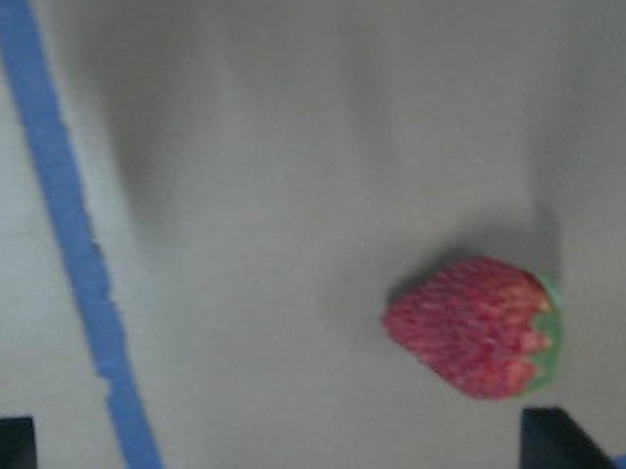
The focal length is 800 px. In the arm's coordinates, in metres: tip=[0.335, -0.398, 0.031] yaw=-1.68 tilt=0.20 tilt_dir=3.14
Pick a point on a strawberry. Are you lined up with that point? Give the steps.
Strawberry: pixel (478, 322)
Going straight down, the gripper lands at: (259, 325)
Error right in the image: about 0.047 m
Error up in the image: about 0.013 m
Image right, in the arm's axes = (cos(yaw), sin(yaw)) = (cos(-1.68), sin(-1.68)) = (-0.109, -0.994)
Image up, in the arm's axes = (-sin(yaw), cos(yaw)) = (0.994, -0.109)
Move = error right * image right + error up * image up = 0.047 * (-0.109, -0.994) + 0.013 * (0.994, -0.109) = (0.008, -0.048) m
New position = tip + move = (0.335, -0.398) + (0.008, -0.048) = (0.343, -0.446) m
Distance to move = sqrt(0.008^2 + (-0.048)^2) = 0.049 m
Lined up (within 0.02 m)? 0.049 >= 0.02, so no
